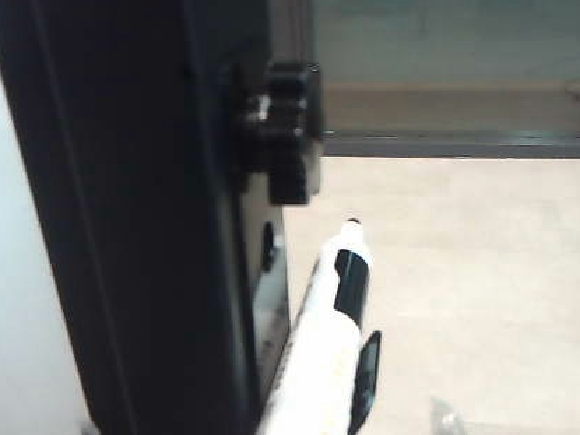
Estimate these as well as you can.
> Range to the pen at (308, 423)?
Looks like 10.3 centimeters.
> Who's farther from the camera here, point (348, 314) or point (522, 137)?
That's point (522, 137).
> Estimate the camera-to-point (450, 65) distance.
Its depth is about 200.7 centimeters.
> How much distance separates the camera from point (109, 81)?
Somewhere near 8.1 centimeters.
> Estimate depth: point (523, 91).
It's about 199.6 centimeters away.
